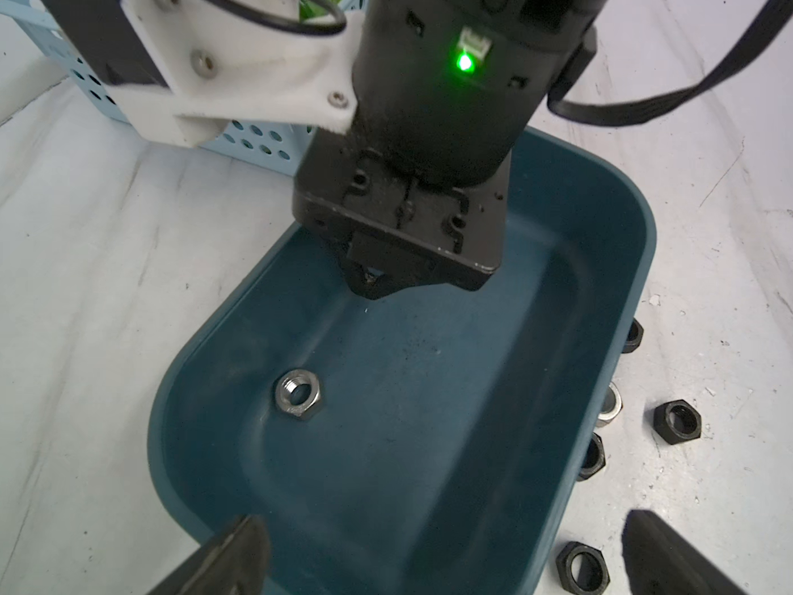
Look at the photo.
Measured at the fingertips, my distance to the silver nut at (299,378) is 13.7 cm.
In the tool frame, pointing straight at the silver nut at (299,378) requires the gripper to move down.
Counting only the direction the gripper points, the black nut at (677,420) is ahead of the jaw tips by 10.4 cm.
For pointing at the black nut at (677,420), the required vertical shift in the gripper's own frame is down.
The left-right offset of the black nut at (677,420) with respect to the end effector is 14.2 cm to the right.
